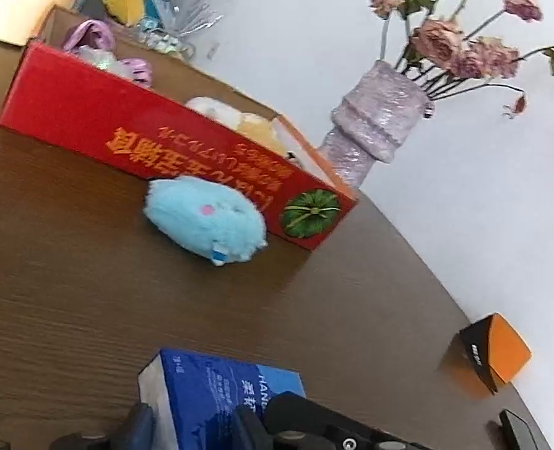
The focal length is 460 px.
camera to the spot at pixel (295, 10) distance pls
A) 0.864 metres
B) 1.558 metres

B

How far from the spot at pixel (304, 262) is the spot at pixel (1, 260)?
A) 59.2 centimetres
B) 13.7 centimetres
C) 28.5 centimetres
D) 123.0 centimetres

C

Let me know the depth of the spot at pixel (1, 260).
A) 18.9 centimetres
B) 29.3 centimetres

A

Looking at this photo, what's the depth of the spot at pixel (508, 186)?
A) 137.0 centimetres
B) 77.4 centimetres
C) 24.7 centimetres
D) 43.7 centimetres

B

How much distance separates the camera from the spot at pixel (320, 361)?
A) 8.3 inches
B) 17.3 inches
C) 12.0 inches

C

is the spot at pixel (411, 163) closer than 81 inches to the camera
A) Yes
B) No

A

